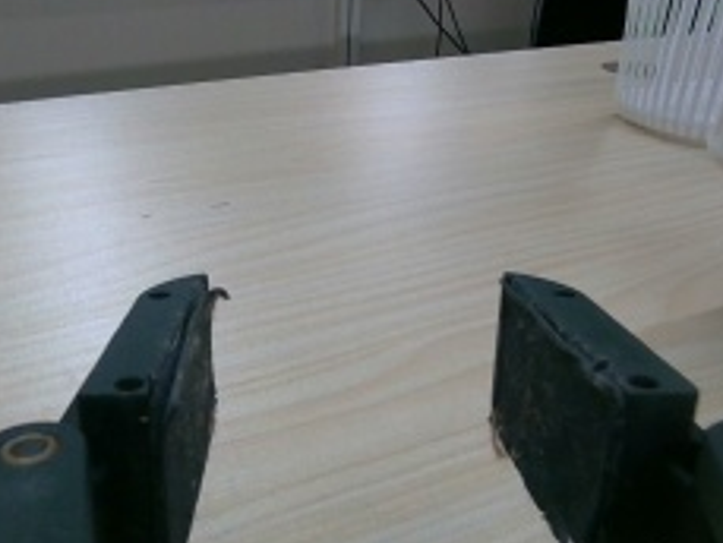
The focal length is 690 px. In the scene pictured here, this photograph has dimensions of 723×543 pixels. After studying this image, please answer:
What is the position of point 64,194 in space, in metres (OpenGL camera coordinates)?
(-0.147, 0.038, -0.328)

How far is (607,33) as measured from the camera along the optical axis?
1.54 metres

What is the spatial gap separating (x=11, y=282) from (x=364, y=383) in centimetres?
14.6

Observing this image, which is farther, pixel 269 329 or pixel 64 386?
pixel 269 329

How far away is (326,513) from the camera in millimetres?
169

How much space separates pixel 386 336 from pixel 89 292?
11.4 cm

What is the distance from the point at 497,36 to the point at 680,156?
1.59 m

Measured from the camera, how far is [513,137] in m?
0.43

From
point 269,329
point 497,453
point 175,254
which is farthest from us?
point 175,254

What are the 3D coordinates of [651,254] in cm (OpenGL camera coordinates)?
(12.3, 0.7, -30.2)

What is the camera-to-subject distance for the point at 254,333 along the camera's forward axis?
9.26 inches

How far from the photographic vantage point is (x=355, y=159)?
15.14 inches

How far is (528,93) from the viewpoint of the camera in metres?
0.52

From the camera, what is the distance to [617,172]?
0.39 metres

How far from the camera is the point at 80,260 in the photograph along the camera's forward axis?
273 mm

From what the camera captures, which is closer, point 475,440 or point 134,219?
point 475,440

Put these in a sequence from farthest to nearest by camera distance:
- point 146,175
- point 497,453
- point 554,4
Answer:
point 554,4, point 146,175, point 497,453

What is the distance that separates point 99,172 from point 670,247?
0.915 ft

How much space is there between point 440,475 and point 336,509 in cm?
3.0

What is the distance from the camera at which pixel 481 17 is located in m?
1.84

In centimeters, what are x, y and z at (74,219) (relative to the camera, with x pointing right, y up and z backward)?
(-13.2, 2.4, -30.4)

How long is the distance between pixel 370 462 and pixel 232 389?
50 millimetres

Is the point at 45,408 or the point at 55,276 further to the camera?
the point at 55,276
